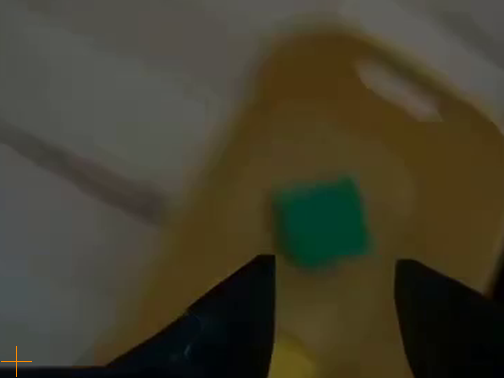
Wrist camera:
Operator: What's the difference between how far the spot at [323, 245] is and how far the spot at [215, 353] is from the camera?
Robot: 0.112 metres
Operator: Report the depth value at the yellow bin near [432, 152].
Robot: 0.178 metres
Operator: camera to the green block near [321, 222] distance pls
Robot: 0.174 metres
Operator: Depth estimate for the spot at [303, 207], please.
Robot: 0.174 metres
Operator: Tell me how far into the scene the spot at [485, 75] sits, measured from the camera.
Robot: 0.218 metres
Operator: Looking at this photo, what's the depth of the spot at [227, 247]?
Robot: 0.189 metres
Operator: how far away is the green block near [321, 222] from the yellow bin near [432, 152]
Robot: 0.054 metres
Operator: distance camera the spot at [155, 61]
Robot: 0.199 metres
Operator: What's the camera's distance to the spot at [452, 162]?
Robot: 0.174 metres
